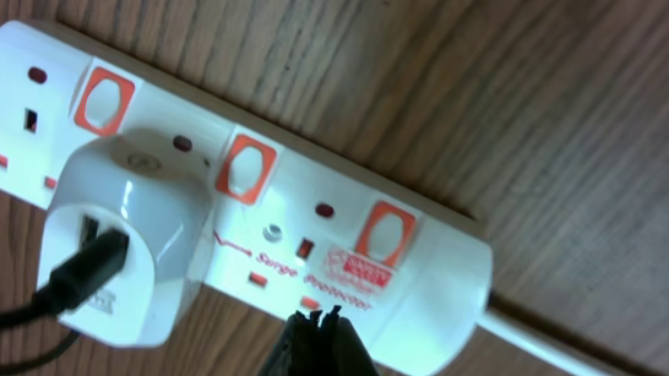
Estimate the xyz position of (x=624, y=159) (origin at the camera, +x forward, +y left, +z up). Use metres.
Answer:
(0.145, -0.105, 0.010)

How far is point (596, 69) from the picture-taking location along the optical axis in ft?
0.442

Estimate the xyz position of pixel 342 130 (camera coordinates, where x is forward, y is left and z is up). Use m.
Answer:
(0.152, -0.003, 0.022)

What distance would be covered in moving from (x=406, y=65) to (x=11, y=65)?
135 mm

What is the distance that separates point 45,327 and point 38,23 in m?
0.166

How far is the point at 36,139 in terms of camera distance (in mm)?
140

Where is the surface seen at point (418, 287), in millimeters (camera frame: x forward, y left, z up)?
(144, -30, -36)

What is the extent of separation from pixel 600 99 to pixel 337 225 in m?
0.101

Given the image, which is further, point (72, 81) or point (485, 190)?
point (485, 190)

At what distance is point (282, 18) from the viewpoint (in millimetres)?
140

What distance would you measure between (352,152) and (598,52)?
90 millimetres

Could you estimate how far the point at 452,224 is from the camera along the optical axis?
142mm

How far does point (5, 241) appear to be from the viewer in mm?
196

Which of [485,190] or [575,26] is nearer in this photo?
[575,26]

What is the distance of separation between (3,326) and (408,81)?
0.440 ft

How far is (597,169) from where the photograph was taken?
0.147 meters

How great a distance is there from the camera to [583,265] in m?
0.162

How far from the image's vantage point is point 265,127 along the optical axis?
14.4cm

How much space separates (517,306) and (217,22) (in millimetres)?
169

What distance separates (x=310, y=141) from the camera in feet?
0.509

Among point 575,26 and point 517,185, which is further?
point 517,185
